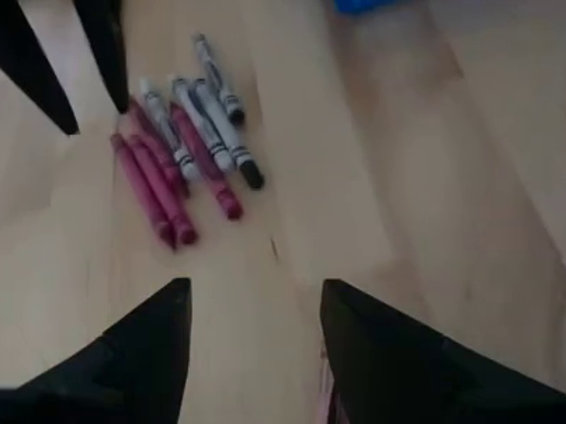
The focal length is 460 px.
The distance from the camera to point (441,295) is seventeen centimetres.
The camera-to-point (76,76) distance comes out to thirty-one centimetres.
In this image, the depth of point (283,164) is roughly twenty-two centimetres.
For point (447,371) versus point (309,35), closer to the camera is point (447,371).
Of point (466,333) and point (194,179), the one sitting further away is point (194,179).
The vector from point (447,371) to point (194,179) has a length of eighteen centimetres.
